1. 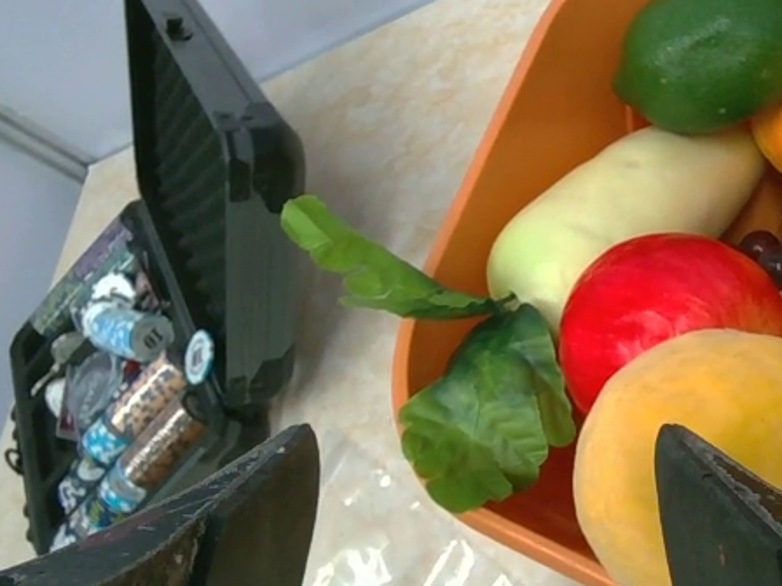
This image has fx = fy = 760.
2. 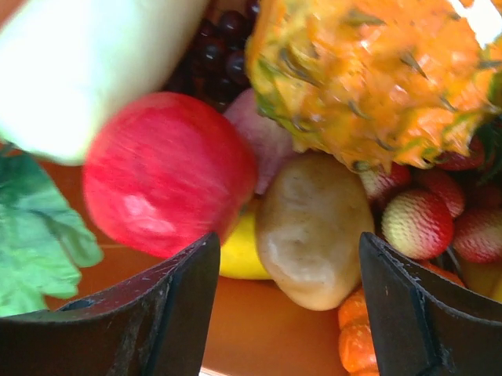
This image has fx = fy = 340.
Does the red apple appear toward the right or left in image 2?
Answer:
Left
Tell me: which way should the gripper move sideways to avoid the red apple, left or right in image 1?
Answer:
Left
